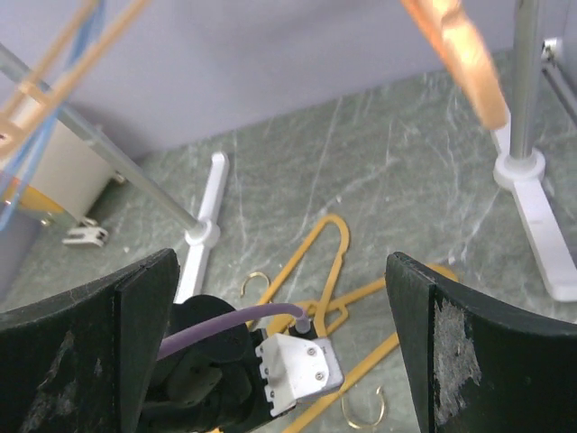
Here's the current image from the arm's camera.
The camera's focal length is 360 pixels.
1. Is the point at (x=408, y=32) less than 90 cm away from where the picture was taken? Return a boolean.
True
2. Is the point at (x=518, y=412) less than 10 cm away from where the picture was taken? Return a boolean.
True
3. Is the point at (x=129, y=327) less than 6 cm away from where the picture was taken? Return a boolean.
False
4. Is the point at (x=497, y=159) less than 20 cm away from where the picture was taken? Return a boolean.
False
